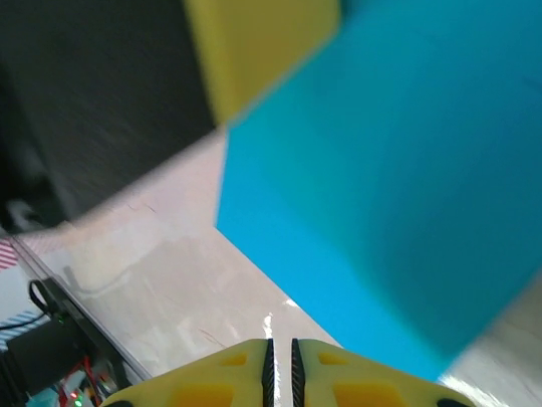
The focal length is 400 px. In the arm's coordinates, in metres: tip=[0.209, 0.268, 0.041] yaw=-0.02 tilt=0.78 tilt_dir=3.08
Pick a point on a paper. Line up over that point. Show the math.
Paper: pixel (411, 188)
Spot straight below the gripper: (361, 297)
Gap right in the picture ≈ 0.010 m
Gap up in the picture ≈ 0.036 m
Picture right, in the arm's axes = (cos(yaw), sin(yaw)) = (cos(-0.02), sin(-0.02)) = (1.000, -0.020)
Picture up, in the arm's axes = (-sin(yaw), cos(yaw)) = (0.020, 1.000)
Move = gap right · picture right + gap up · picture up = 0.010 · (1.000, -0.020) + 0.036 · (0.020, 1.000) = (0.011, 0.036) m
Goal = tip + move = (0.209, 0.268) + (0.011, 0.036) = (0.220, 0.304) m
Length of the move = √(0.011² + 0.036²) = 0.038 m
Lined up already (within 0.02 m)? 0.038 ≥ 0.02, so no
